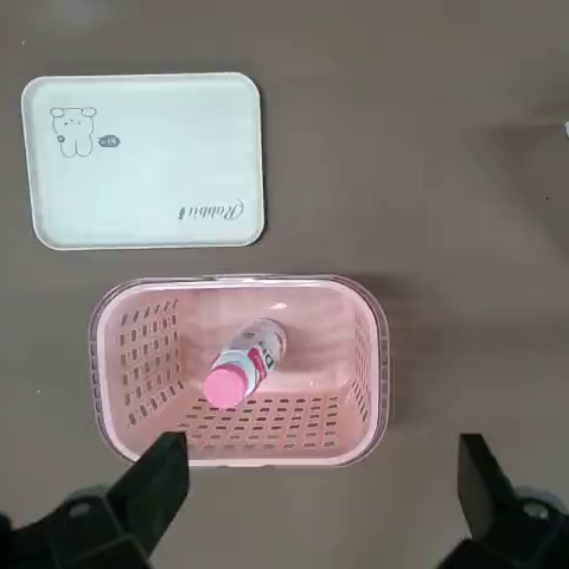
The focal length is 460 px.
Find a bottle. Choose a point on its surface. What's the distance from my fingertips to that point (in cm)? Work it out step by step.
Where the fingertips would meet: at (326, 440), depth ≈ 15.6 cm
Bottle: at (251, 355), depth ≈ 47.9 cm
Ahead = object depth − fingertip depth = 47.9 − 15.6 = 32.3 cm
Right of the fingertips ≈ -9.5 cm
Down from the fingertips ≈ 1.6 cm
Total distance = √(ahead² + right² + down²) = √(32.3² + (-9.5)² + 1.6²) = 33.7 cm
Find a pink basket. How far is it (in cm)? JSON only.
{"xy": [318, 414], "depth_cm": 57.5}
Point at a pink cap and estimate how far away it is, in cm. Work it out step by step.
Position in the image: (225, 385)
Edge pixels: (210, 402), (242, 370)
Apparent span = √((242 − 210)² + (402 − 370)²) = 45 px
Actual span ≈ 4.2 cm
Distance from the camera = focal length × actual span ÷ apparent span = 460 × 4.2 ÷ 45 = 42.9 cm
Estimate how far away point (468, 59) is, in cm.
58.9
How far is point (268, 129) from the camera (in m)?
0.600
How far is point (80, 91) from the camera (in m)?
0.591
